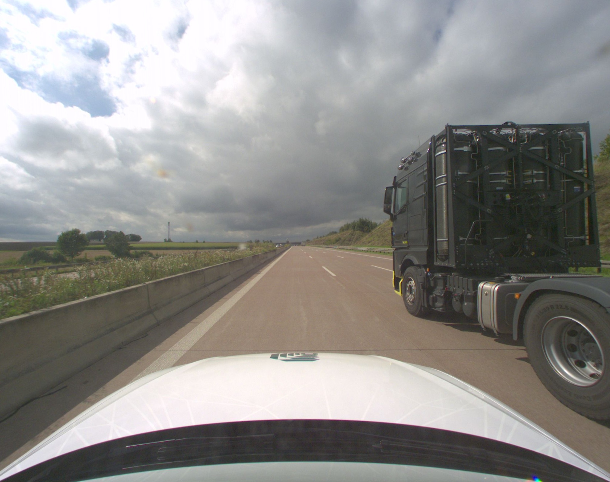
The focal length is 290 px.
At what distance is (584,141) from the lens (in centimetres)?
408

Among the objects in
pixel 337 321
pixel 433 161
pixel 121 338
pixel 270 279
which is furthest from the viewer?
pixel 270 279

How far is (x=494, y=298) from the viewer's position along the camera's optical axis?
4022mm

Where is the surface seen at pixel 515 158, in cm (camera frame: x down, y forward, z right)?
(-104, 389, 267)

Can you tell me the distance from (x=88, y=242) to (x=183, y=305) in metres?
71.0

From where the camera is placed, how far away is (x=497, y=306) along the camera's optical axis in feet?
12.8

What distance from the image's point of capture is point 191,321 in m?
5.74

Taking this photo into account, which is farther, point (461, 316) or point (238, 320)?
point (238, 320)

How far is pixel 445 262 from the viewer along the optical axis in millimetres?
4927

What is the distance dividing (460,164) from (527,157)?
0.83 m

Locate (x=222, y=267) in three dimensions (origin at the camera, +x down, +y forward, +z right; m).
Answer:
(1.05, 11.41, -3.30)

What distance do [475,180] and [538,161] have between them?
28.1 inches

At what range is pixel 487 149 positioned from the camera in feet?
13.1

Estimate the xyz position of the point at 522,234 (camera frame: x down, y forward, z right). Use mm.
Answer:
(-76, 4035, 2872)

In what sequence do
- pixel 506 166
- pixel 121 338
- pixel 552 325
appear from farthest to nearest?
pixel 121 338 → pixel 506 166 → pixel 552 325

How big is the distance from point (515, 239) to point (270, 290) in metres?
7.12

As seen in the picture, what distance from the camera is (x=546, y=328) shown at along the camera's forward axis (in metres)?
3.02

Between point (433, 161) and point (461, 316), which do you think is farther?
point (433, 161)

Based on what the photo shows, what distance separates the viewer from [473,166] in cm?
423

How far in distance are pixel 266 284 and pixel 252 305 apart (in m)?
3.99

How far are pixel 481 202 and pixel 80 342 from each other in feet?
18.4

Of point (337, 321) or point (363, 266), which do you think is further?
point (363, 266)

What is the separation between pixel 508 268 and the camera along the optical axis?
3.74m
